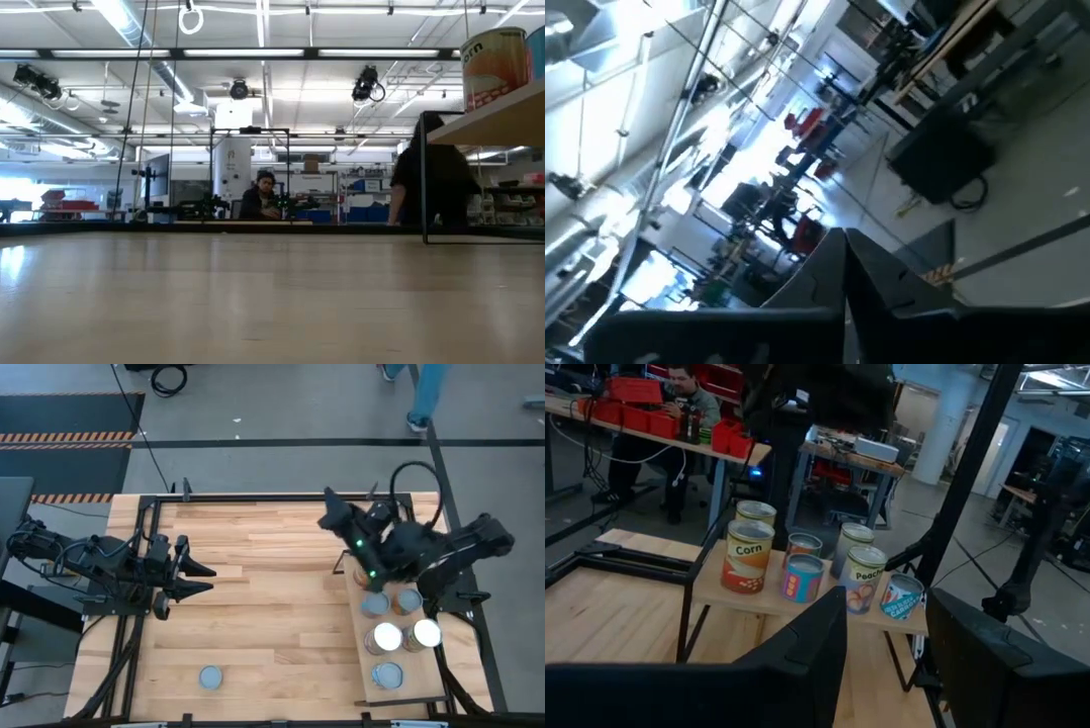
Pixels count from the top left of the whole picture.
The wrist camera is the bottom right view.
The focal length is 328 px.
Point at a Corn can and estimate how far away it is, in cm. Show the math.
Location: (747, 557)
Endpoints: (740, 593), (752, 520)
Apparent size = √((752 - 740)² + (593 - 520)²) = 74 px
Actual size ≈ 11.3 cm
Distance from the camera = focal length · actual size / apparent size = 328 · 11.3 / 74 = 50.1 cm
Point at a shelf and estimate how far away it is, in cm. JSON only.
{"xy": [756, 600], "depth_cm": 50.5}
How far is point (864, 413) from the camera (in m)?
0.366
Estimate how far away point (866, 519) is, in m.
2.678
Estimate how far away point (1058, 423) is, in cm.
471.1
